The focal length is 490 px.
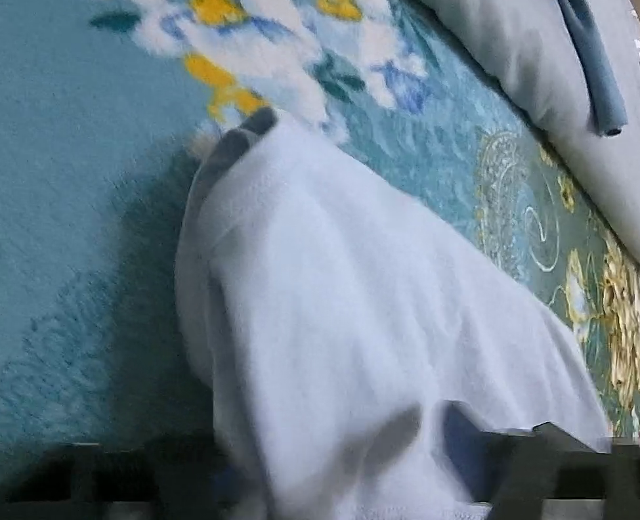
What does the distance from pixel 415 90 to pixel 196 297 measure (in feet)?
0.605

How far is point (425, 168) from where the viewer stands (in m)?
0.254

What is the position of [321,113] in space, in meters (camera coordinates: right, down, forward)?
(0.000, -0.063, 0.205)

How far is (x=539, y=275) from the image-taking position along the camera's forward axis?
13.55 inches

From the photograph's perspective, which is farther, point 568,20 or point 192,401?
point 568,20

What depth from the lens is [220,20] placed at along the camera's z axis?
173 mm

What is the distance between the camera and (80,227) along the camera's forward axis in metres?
0.129

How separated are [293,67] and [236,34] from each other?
0.029m

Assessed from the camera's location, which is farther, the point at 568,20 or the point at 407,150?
the point at 568,20

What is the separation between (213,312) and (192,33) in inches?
4.22

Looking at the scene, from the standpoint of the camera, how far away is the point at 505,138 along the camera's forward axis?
1.084 feet

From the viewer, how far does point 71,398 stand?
11.9 centimetres

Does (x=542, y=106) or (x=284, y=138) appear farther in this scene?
(x=542, y=106)

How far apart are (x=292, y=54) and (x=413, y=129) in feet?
0.274

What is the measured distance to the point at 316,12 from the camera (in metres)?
0.211

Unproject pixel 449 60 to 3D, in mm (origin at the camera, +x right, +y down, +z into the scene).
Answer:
(80, -129, 289)

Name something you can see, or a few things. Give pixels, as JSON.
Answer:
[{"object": "pale blue garment", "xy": [375, 327]}]

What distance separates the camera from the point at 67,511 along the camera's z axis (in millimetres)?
63
